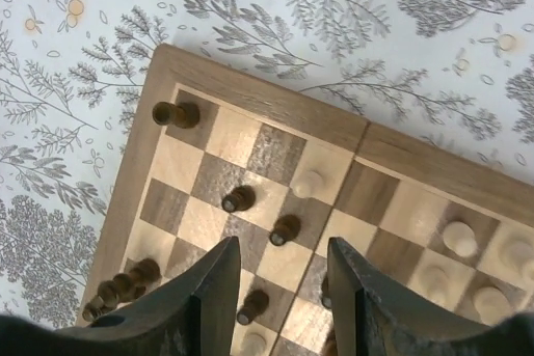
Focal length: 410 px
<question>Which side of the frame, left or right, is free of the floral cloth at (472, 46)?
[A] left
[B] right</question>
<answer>A</answer>
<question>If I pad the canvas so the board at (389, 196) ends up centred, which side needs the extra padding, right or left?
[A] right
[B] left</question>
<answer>A</answer>
